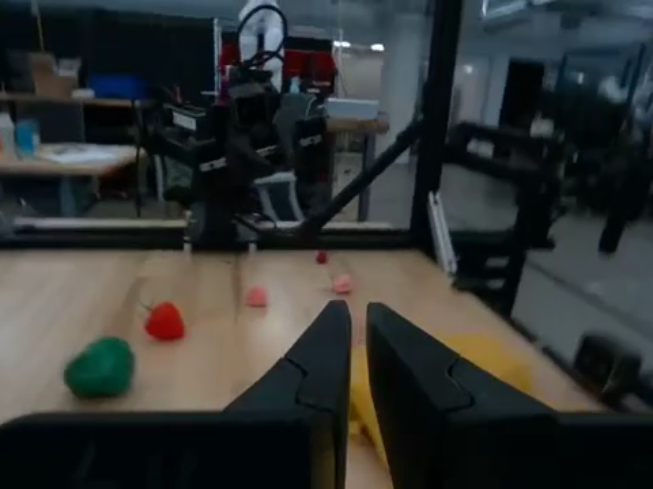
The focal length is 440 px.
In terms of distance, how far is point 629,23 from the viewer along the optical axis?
3.84 m

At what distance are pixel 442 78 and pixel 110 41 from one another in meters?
4.19

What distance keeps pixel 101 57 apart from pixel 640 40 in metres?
4.79

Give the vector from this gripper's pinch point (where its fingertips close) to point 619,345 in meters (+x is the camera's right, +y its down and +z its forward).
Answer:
(0.258, 0.072, 0.292)

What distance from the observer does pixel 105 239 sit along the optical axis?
2.367 ft

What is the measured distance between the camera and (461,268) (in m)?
0.73

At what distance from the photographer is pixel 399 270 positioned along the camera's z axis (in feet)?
2.33

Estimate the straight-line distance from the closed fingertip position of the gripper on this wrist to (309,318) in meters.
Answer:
0.43

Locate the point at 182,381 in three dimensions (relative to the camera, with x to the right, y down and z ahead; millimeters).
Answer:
(-131, 125, 398)

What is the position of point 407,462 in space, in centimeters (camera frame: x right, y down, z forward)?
(1.4, 3.8, 7.5)

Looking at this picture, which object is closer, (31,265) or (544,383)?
(544,383)

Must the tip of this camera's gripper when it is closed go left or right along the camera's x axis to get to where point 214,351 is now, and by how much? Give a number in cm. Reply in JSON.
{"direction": "left", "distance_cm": 12.3}

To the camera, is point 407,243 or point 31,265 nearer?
point 31,265

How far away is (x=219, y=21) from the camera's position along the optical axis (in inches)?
157.79

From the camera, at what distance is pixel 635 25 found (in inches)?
151.17

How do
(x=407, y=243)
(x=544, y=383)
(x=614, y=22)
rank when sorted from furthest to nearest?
(x=614, y=22) → (x=407, y=243) → (x=544, y=383)

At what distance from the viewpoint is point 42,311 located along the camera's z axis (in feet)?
1.65

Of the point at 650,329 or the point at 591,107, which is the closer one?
the point at 650,329

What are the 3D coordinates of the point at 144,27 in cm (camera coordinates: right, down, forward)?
(-165.2, -197.2, 395.6)

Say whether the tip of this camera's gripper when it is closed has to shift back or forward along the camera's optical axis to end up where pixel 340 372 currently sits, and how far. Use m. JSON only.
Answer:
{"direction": "back", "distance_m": 0.040}

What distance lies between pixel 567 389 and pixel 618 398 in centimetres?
4.0

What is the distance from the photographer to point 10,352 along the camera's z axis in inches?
16.57

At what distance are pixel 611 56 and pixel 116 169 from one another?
4.17 metres

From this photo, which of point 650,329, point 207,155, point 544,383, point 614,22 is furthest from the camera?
point 614,22

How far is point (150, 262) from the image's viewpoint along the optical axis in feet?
2.20

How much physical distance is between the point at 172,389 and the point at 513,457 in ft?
1.29

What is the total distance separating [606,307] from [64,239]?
3.10m
